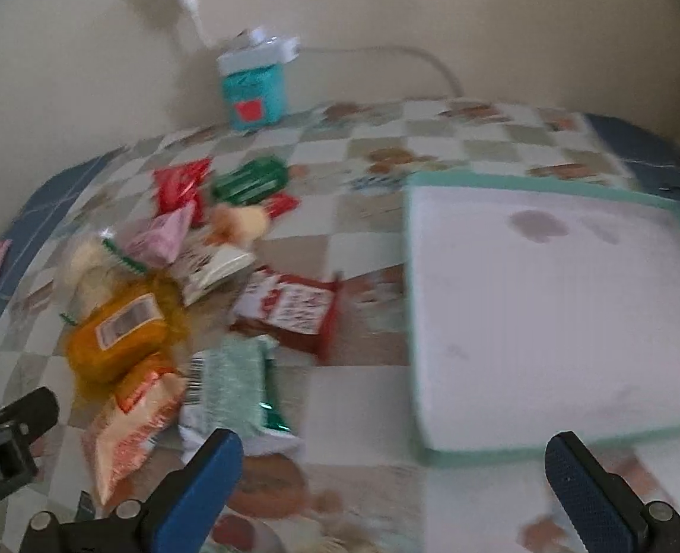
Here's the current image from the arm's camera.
depth order the spot at (480,501) vs the tray located at (569,322) - farther = The tray located at (569,322).
range to the spot at (342,162) = 0.392 m.
the spot at (562,190) depth value = 0.288 m.
the spot at (357,153)-the spot at (199,213) closer to camera = The spot at (199,213).
range to the spot at (408,547) = 0.139 m.
the spot at (295,334) depth estimate = 0.216 m.
